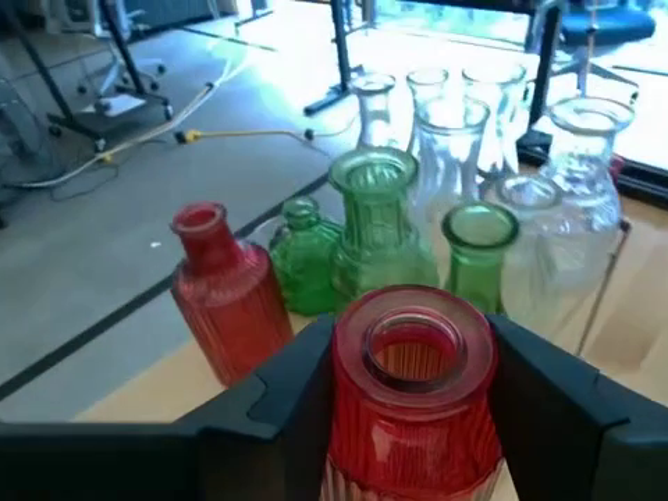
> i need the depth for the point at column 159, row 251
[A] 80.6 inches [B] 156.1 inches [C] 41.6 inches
[A]
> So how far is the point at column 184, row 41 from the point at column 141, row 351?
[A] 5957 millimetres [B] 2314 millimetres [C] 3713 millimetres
[C]
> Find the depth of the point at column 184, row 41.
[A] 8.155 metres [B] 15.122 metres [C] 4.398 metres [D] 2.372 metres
[C]
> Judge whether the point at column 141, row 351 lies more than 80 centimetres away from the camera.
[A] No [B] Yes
[B]
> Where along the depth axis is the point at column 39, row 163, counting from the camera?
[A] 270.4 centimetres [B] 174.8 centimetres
[A]
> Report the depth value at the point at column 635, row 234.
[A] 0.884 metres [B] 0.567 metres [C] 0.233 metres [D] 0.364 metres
[B]
